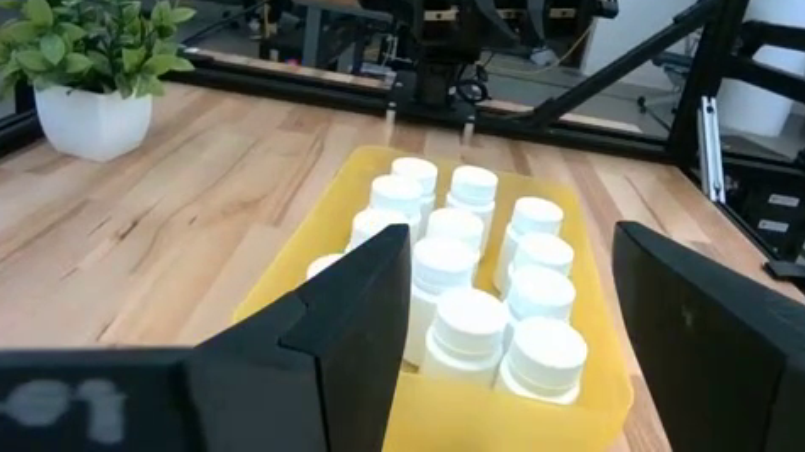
The pill bottle at (x=473, y=187) lies roughly 31 cm from the fingertips.
Relative to where the jaws point in the wrist view, the tray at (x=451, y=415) is 13 cm down.
For the jaws to reach the white bottle at (x=541, y=366), they need to travel 2 cm right, 12 cm down and 10 cm forward.
